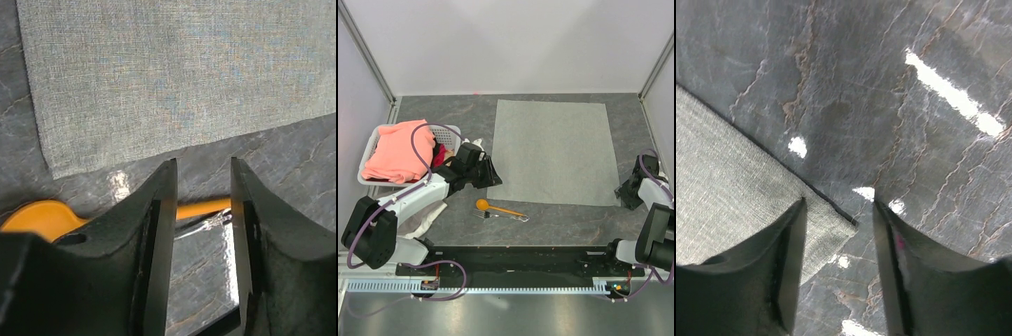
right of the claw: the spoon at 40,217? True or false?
false
